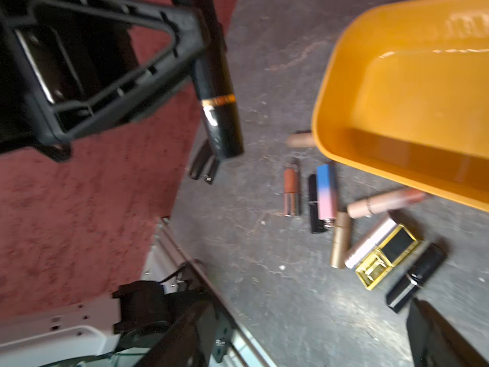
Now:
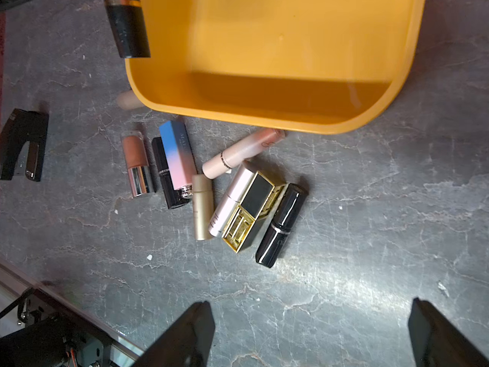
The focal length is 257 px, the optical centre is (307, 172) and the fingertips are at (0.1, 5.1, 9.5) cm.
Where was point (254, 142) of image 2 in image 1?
[401, 197]
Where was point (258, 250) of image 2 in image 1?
[389, 294]
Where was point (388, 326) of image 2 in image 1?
out of view
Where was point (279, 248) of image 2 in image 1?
[408, 298]
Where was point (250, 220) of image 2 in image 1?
[386, 264]
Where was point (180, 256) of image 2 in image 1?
[309, 275]
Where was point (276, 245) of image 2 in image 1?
[408, 295]
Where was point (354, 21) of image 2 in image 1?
out of view
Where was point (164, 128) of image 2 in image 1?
[321, 168]
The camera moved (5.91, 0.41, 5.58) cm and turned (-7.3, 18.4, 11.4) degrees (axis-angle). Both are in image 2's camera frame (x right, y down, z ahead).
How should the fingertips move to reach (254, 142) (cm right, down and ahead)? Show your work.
Same point in image 1: (401, 197)
Lens distortion: small
Corrected for the turn = (401, 197) rotated by (7.3, -18.4, -11.4) degrees = (315, 154)
Shift in x = 315 - 254 = 61 px
Pixels from centre = 315 - 307 = 8 px
Depth = (focal length * move right - pixels from centre * move ahead) / shift = (257 * 5.91 - 8 * 5.58) / 61 = (1518.87 - 44.64) / 61 = 1474.23 / 61 = 24.2 cm
Right of the camera ≈ -5.0 cm
Down from the camera ≈ -2.6 cm
From the fingertips = (right, down, depth) - fingertips = (-5.0, -2.6, 24.2) - (0.1, 5.1, 9.5) = (-5.1, -7.7, 14.7) cm
Between the fingers? no
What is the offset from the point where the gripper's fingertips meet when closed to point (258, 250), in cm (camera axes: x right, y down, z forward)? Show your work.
Same point in image 1: (389, 294)
Lens distortion: small
Corrected for the turn = (389, 294) rotated by (7.3, -18.4, -11.4) degrees = (319, 242)
Shift in x = 319 - 258 = 61 px
Pixels from centre = 319 - 307 = 12 px
Depth = (focal length * move right - pixels from centre * move ahead) / shift = (257 * 5.91 - 12 * 5.58) / 61 = (1518.87 - 66.96) / 61 = 1451.91 / 61 = 23.8 cm
Right of the camera ≈ -4.6 cm
Down from the camera ≈ 6.8 cm
From the fingertips = (right, down, depth) - fingertips = (-4.6, 6.8, 23.8) - (0.1, 5.1, 9.5) = (-4.7, 1.7, 14.3) cm
Between the fingers? no
